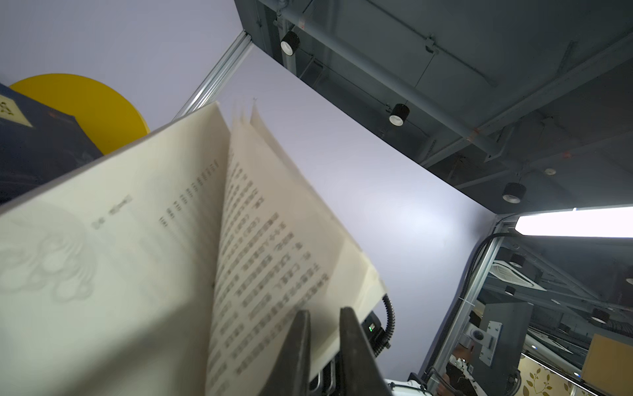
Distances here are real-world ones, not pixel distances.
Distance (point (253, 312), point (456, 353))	0.832 meters.
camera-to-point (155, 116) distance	0.602 meters.
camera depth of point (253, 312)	0.097 meters.
